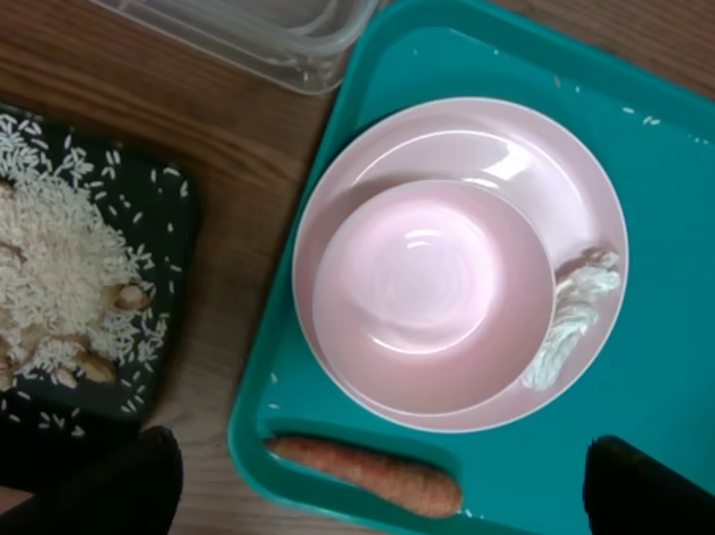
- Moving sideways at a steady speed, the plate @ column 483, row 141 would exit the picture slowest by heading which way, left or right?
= left
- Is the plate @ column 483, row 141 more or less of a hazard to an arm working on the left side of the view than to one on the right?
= less
